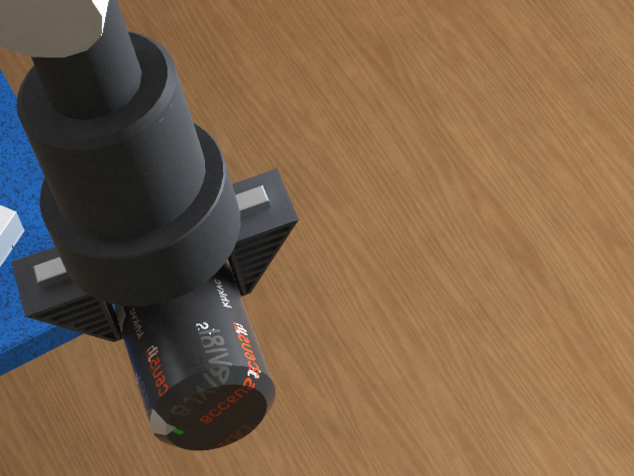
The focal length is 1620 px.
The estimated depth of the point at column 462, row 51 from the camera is 2.14 m.
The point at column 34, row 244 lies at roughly 1.13 m from the camera.
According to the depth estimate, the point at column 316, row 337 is 1.93 m from the camera.
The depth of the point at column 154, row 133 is 0.66 m.
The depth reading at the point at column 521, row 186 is 2.02 m.
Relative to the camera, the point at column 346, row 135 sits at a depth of 2.08 m.
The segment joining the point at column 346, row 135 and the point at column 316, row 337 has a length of 0.29 m.
